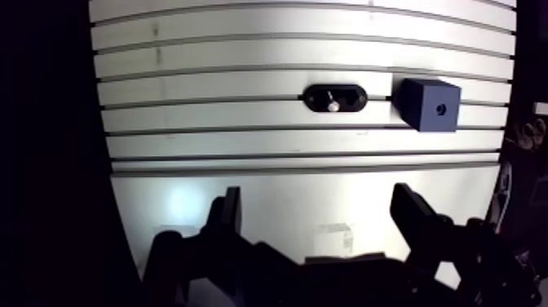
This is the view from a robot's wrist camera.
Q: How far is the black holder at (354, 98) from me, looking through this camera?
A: Maybe 481 millimeters.
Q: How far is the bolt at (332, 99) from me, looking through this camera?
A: Maybe 478 millimeters.
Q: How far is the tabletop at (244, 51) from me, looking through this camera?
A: Maybe 469 millimeters.
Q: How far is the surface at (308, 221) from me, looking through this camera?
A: Maybe 572 millimeters.
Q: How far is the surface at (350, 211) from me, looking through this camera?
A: Maybe 565 millimeters.
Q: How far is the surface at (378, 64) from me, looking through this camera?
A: Maybe 474 millimeters.
